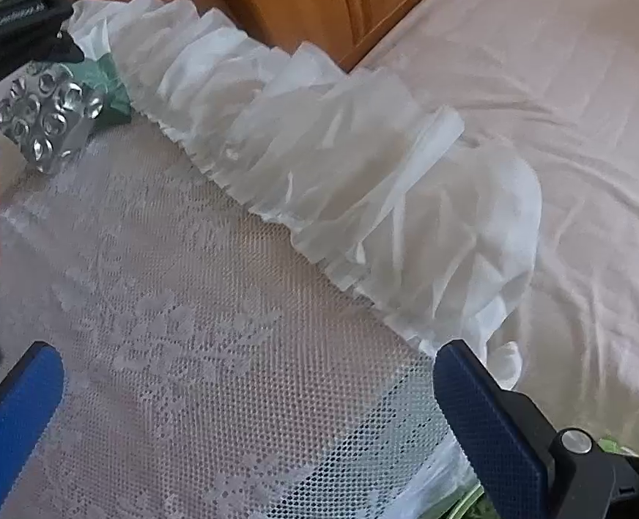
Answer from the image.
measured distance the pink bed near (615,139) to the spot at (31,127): 68.5 centimetres
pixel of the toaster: toaster not visible
